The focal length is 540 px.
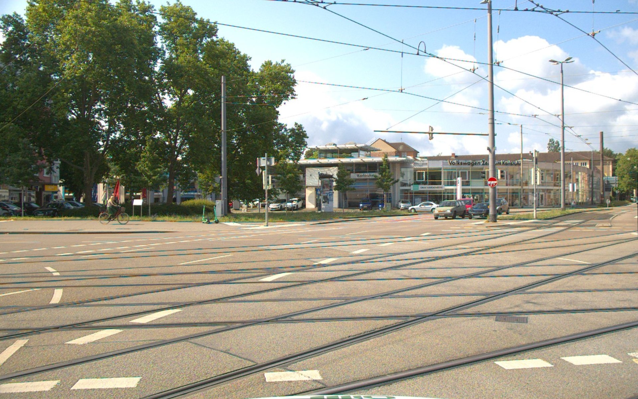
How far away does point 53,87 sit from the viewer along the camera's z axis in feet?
166

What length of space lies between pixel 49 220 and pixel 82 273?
32451mm

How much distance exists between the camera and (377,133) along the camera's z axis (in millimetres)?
38337

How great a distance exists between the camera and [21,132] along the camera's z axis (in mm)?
41957

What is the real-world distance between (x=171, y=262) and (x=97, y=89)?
1429 inches

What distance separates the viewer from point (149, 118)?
46898 mm

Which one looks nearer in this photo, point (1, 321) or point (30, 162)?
point (1, 321)

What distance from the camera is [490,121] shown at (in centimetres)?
3452

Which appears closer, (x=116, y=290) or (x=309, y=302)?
(x=309, y=302)

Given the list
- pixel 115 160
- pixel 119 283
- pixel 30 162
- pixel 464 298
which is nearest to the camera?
pixel 464 298

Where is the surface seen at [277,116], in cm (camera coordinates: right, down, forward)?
(-552, -907, 6377)

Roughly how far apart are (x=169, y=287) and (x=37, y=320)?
291 centimetres

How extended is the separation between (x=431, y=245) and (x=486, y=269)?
645 cm

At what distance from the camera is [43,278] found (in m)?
11.3

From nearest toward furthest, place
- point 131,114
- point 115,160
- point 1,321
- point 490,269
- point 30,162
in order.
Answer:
point 1,321, point 490,269, point 30,162, point 131,114, point 115,160

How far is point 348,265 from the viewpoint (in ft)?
41.6

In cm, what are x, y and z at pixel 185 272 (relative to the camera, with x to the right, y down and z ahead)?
(-307, 161, 1189)

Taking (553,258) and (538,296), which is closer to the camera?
(538,296)

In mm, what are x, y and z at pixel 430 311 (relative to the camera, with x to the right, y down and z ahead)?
(1433, 1483, 7256)

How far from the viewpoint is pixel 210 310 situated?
303 inches

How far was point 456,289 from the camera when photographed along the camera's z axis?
30.1 feet

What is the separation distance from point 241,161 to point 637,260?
4625 cm

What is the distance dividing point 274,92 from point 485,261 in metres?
50.2
